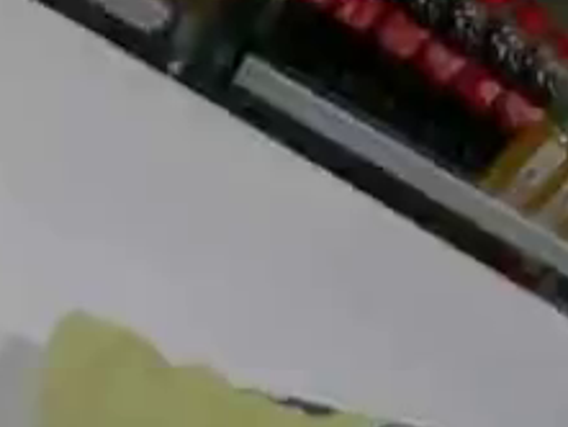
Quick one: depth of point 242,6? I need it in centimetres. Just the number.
100.8
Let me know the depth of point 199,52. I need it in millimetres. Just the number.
1019
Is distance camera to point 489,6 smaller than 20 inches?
no
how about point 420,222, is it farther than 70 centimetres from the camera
yes
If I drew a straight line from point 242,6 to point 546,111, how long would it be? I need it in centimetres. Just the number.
52.5
